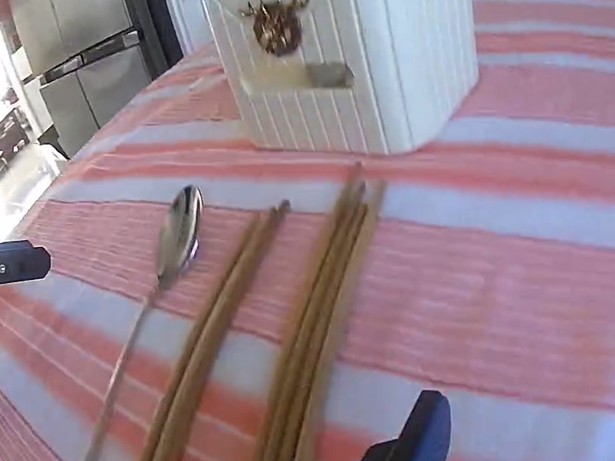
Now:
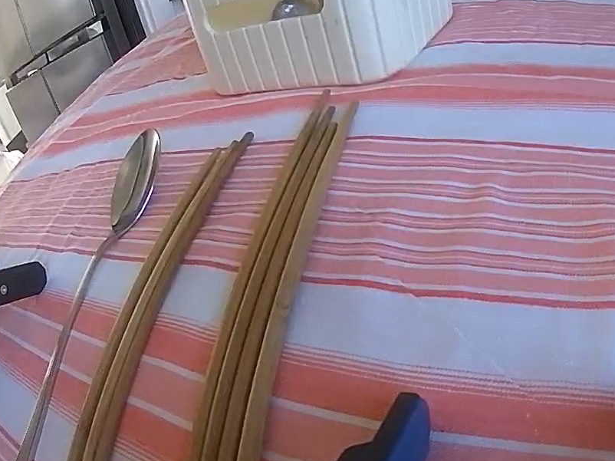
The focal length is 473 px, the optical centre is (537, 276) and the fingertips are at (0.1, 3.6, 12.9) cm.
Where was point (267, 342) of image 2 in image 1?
[308, 415]
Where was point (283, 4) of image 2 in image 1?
[315, 76]
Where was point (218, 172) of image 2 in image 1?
[259, 241]
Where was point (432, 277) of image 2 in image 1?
[447, 368]
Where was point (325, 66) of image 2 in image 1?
[356, 136]
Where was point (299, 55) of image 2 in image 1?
[331, 124]
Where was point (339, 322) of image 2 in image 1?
[369, 403]
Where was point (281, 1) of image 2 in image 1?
[313, 74]
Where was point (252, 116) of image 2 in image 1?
[288, 181]
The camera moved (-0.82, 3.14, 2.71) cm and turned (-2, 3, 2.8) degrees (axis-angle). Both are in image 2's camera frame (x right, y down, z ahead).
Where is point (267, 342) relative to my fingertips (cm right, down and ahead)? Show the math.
Match in image 1: (308, 415)
Lens distortion: too large to triangulate
Depth ≈ 13.2 cm
Right of the camera ≈ -8.6 cm
Down from the camera ≈ 2.1 cm
Offset = (right, down, depth) - fingertips = (-8.6, 2.1, 13.2) - (0.1, 3.6, 12.9) = (-8.7, -1.5, 0.3) cm
Between the fingers? no
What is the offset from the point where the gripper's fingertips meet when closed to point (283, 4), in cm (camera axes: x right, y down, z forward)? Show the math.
Match in image 1: (315, 76)
Lens distortion: too large to triangulate
Depth ≈ 20.1 cm
Right of the camera ≈ -14.0 cm
Down from the camera ≈ -15.1 cm
Offset = (right, down, depth) - fingertips = (-14.0, -15.1, 20.1) - (0.1, 3.6, 12.9) = (-14.1, -18.7, 7.2) cm
Between the fingers? no
